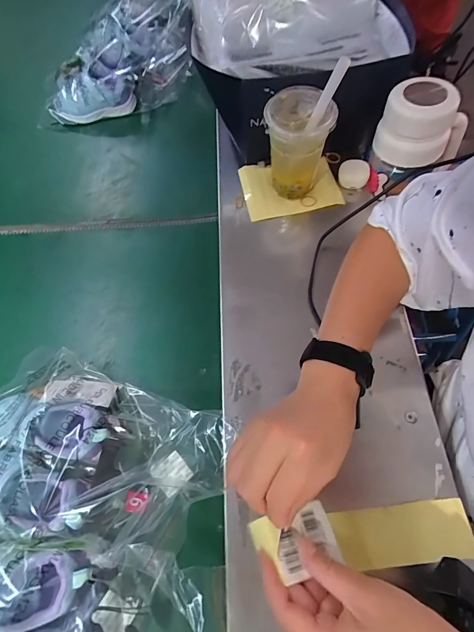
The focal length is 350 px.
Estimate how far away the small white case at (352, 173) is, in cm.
54.2
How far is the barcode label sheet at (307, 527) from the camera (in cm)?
29.4
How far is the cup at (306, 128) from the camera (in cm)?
48.2
